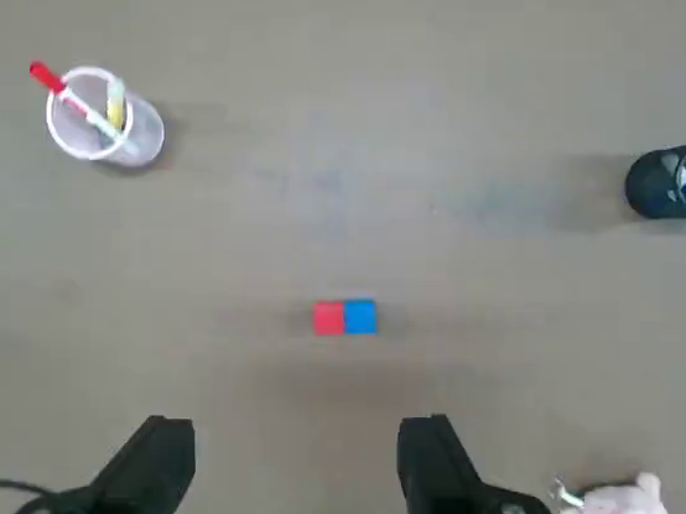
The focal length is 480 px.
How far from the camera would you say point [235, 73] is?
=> 22.8 inches.
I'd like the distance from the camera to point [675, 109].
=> 22.8 inches.
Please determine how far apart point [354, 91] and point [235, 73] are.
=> 5.7 inches.
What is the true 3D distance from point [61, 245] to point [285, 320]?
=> 11.7 inches.
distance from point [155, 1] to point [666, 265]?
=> 27.4 inches.
